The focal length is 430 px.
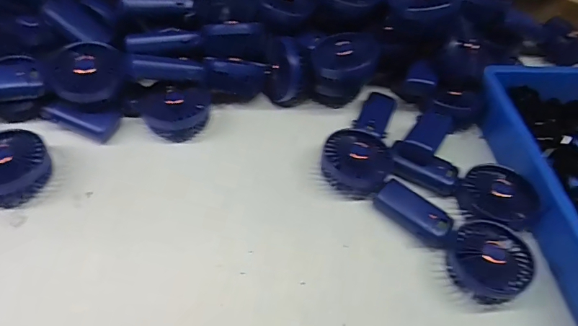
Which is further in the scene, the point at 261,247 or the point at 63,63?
the point at 63,63

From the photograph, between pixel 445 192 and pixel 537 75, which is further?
pixel 537 75

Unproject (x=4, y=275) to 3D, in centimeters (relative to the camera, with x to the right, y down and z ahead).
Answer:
(-29.7, 11.8, 45.3)

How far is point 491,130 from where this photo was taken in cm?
60.7

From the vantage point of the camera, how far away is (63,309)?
43.8 cm

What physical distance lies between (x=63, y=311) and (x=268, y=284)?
8.17 inches

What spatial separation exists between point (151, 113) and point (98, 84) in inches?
2.85

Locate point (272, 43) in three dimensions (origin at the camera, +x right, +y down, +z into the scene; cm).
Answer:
(-2.4, -16.8, 61.2)

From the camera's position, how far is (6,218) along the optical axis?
19.07 inches

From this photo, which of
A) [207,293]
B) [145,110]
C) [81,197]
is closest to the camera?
[207,293]

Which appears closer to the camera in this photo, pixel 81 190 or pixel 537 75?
pixel 81 190

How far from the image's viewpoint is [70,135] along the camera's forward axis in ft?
1.81

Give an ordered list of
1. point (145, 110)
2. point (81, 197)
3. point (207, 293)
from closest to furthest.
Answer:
point (207, 293) → point (81, 197) → point (145, 110)

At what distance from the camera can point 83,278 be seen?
45.9 centimetres

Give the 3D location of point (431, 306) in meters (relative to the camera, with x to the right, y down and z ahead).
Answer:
(0.153, 0.153, 0.466)

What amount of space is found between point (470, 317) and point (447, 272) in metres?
0.05

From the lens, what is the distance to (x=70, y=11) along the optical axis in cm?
59.7

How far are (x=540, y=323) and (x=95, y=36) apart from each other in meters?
0.65

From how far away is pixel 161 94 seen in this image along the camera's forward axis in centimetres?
56.7

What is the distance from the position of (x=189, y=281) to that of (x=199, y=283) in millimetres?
12

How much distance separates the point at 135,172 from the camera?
53.9 centimetres

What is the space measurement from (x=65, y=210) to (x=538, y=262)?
20.73 inches

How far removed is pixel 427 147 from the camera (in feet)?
1.77
